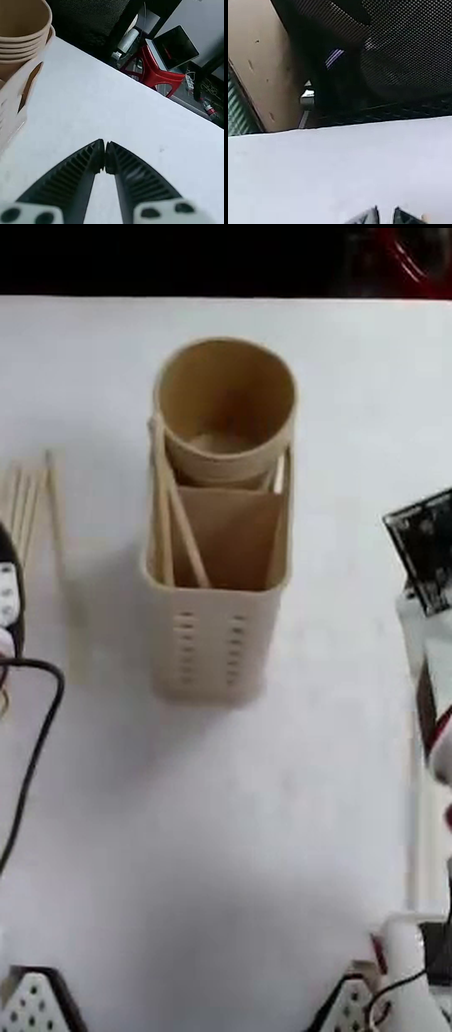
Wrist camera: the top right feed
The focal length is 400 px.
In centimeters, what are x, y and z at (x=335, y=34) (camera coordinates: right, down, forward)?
(-0.5, -11.0, 58.4)

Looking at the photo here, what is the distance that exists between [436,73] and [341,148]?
277 mm

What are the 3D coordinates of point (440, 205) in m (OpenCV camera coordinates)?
(0.080, 0.075, 0.307)

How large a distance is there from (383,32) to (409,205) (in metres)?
0.318

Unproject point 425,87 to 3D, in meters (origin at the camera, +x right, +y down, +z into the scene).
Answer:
(0.135, -0.040, 0.629)

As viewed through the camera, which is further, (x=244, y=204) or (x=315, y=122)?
(x=315, y=122)

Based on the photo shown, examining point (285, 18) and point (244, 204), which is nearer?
point (244, 204)

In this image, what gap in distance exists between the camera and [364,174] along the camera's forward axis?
35.4 centimetres

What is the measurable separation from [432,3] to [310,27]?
6.85 inches

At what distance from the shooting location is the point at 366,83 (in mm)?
638

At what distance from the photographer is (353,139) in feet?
1.319

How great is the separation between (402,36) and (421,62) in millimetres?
53

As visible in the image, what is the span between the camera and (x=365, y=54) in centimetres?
60.0

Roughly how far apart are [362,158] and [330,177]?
0.120 feet

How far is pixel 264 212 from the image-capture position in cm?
34.0

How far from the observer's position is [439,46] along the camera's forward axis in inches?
22.58

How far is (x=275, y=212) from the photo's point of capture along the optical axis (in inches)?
13.26

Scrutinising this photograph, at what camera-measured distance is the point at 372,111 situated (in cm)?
66.3

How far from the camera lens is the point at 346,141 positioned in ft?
1.311

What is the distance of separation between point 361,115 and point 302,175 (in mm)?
312
